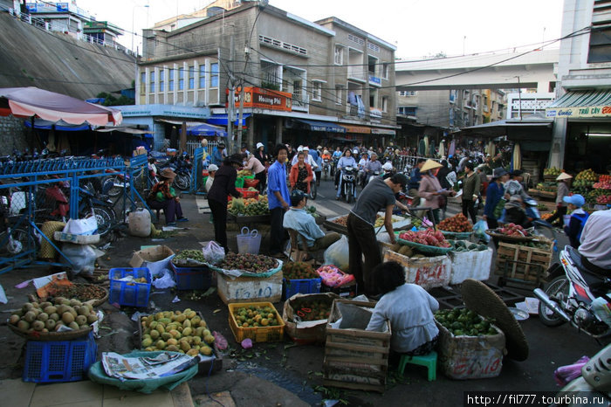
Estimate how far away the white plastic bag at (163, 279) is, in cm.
605.1
